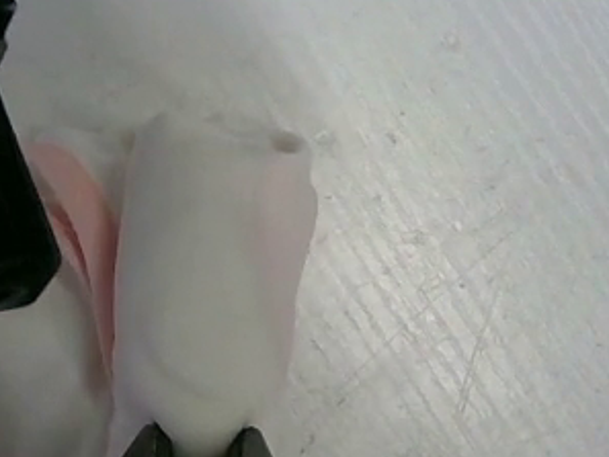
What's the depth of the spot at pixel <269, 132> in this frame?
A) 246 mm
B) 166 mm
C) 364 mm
B
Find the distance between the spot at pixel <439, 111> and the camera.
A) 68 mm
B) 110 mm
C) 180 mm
C
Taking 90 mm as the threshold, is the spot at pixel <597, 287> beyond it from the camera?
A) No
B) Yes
B
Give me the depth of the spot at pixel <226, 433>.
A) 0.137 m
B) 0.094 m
A
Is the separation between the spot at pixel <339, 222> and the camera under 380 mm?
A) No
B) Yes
B
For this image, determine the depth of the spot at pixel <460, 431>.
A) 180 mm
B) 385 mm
A
